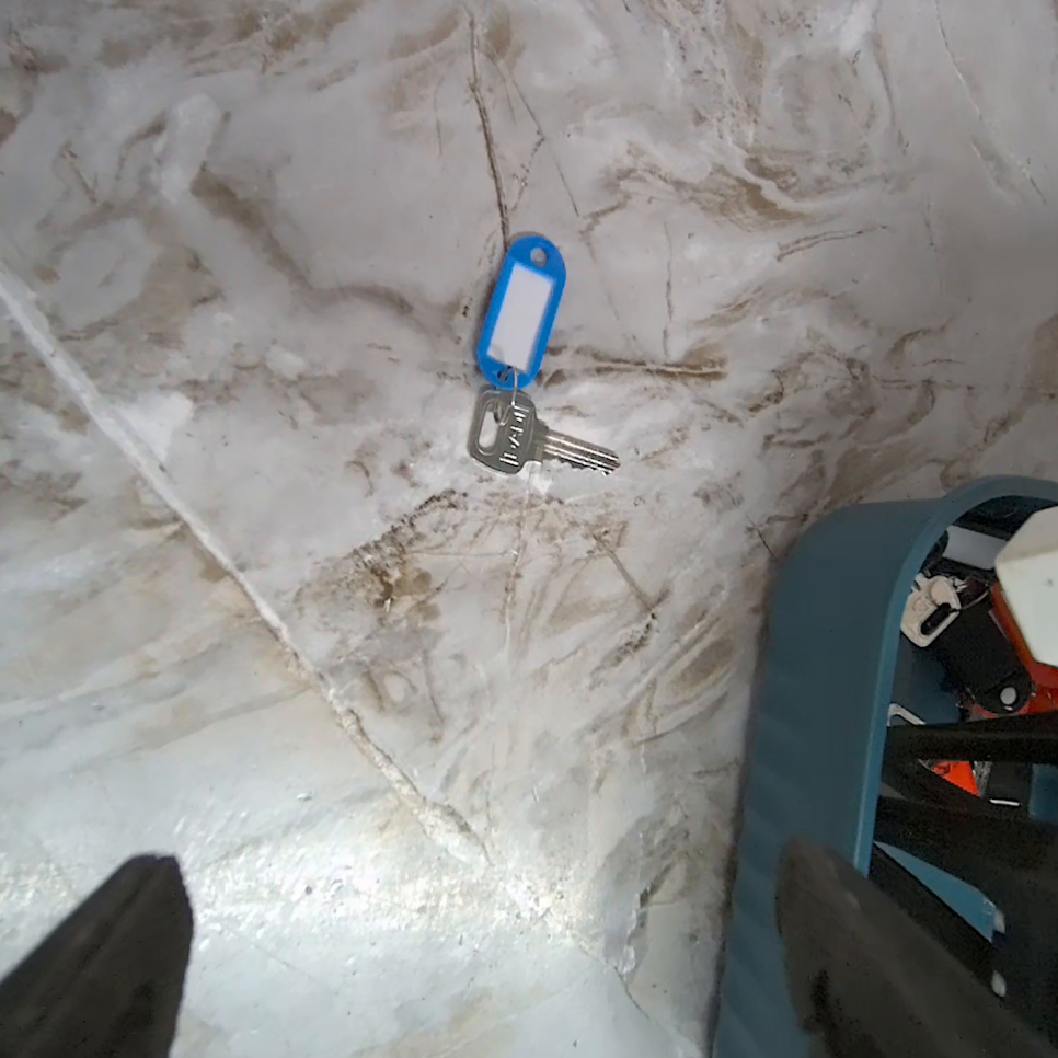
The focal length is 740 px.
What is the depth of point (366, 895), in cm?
22.2
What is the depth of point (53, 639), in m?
0.20
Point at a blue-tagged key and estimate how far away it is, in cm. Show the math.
Pixel: (529, 283)
Edge pixels: (499, 389), (544, 238)
Size in the image = √((544 - 499)² + (389 - 238)²) = 158 px
Actual size ≈ 4.8 cm
Depth = focal length · actual size / size in the image = 740 · 4.8 / 158 = 22.5 cm
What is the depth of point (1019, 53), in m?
0.30
